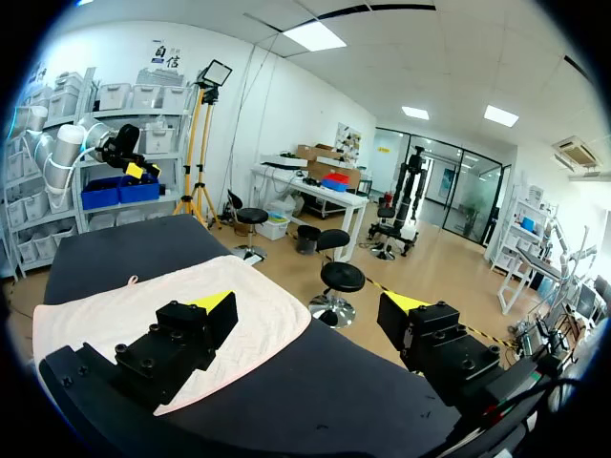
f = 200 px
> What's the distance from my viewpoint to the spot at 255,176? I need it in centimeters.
273.3 cm
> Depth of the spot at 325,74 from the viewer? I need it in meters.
2.613 m
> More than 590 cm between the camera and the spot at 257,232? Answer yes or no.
no
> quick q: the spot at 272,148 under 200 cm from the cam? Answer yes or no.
no
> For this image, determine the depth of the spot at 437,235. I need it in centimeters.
364.0 cm
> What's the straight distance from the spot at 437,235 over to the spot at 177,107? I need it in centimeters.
483.0 cm
